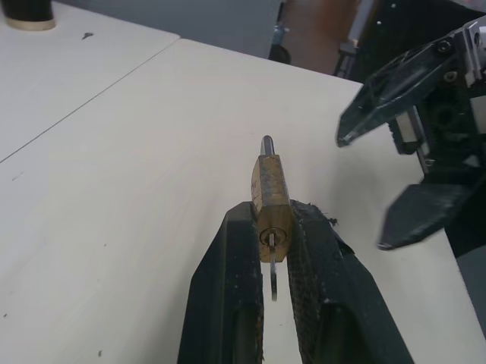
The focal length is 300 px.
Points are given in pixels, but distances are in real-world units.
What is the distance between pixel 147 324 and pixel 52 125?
224 mm

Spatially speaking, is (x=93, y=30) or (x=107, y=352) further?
(x=93, y=30)

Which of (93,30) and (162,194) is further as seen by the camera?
(93,30)

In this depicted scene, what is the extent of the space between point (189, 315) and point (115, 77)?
39.3cm

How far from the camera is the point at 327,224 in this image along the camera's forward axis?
0.255ft

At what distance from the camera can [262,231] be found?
0.292 ft

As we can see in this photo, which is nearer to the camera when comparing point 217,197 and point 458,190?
point 458,190

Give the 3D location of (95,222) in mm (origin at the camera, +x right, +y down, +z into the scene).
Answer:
(-109, 28, 218)

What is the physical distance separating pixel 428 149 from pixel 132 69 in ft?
1.267

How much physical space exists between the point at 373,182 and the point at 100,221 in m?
0.253

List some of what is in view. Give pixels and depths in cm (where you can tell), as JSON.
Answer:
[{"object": "key", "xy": [273, 278]}, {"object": "brass padlock", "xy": [271, 198], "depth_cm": 8.6}]

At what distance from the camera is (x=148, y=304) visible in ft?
0.598

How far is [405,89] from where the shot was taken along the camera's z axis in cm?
13.0

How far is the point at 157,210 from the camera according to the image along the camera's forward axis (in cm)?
23.6

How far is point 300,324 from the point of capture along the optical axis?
0.072 meters

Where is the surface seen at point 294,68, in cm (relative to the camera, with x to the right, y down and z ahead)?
(8.9, -19.8, 50.9)

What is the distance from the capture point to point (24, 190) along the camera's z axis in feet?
0.753

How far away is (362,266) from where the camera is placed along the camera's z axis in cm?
6.9
